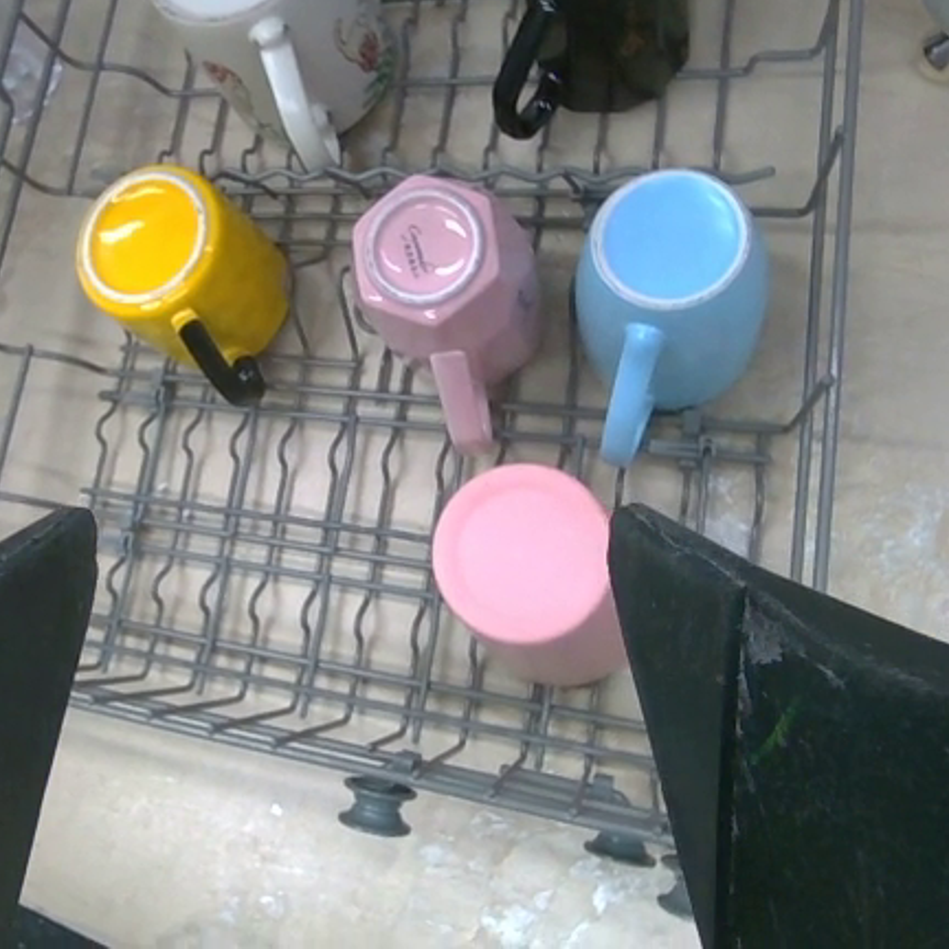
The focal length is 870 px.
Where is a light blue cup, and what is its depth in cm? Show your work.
Position in the image: (673, 269)
Endpoints: (581, 329), (767, 296)
Size in pixels = √((767 - 581)² + (329 - 296)²) = 189 px
Actual size ≈ 7.3 cm
Depth = focal length · actual size / size in pixels = 870 · 7.3 / 189 = 33.6 cm
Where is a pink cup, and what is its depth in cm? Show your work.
Position in the image: (442, 258)
Endpoints: (395, 350), (532, 255)
Size in pixels = √((532 - 395)² + (350 - 255)²) = 167 px
Actual size ≈ 6.9 cm
Depth = focal length · actual size / size in pixels = 870 · 6.9 / 167 = 35.9 cm
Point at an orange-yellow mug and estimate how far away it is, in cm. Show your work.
Position in the image: (179, 266)
Endpoints: (95, 203), (276, 332)
Size in pixels = √((276 - 95)² + (332 - 203)²) = 222 px
Actual size ≈ 11.3 cm
Depth = focal length · actual size / size in pixels = 870 · 11.3 / 222 = 44.3 cm
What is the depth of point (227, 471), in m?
0.48
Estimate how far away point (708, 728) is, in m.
0.11
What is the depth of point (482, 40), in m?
0.49
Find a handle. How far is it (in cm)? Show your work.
Position in the image: (306, 119)
Endpoints: (258, 22), (327, 165)
Size in pixels = √((327 - 258)² + (165 - 22)²) = 159 px
Actual size ≈ 7.2 cm
Depth = focal length · actual size / size in pixels = 870 · 7.2 / 159 = 39.4 cm
